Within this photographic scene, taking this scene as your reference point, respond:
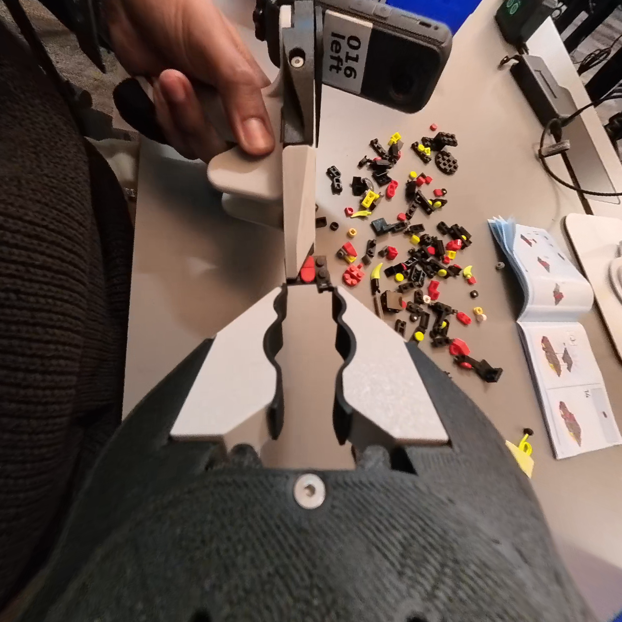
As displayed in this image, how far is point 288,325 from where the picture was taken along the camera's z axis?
206 millimetres

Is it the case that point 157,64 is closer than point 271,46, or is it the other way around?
point 157,64

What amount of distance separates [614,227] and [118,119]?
1.04 meters

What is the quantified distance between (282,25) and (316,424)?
23.9cm

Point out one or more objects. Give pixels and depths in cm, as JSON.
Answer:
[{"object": "open booklet", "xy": [565, 336], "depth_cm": 29.6}]

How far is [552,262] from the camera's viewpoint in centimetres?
30.6

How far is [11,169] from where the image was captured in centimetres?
12.6

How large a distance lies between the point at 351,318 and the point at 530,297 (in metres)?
0.27

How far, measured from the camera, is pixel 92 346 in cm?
16.8

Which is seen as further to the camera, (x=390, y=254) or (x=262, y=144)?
(x=390, y=254)

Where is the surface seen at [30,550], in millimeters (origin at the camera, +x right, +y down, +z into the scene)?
(-147, 125, 137)

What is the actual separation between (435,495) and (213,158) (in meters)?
0.17

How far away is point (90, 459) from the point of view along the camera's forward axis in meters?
0.16

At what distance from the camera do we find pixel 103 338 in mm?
176

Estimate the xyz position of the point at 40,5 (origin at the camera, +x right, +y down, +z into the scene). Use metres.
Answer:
(-1.038, -1.171, 0.999)

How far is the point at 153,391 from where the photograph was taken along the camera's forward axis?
7.5 cm

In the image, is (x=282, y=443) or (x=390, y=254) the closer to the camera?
(x=282, y=443)

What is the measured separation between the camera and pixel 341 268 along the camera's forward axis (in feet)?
0.78
